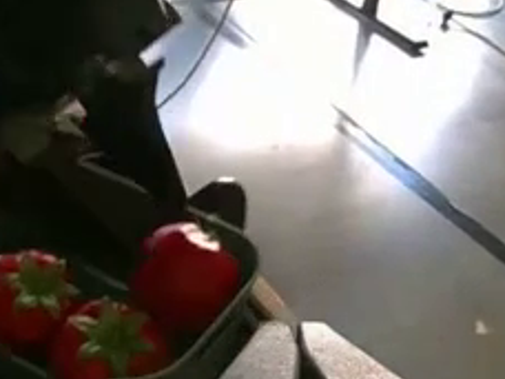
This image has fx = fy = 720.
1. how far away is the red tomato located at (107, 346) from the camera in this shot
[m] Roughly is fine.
Around 0.40 meters
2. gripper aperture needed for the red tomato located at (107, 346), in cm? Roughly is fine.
Around 6 centimeters
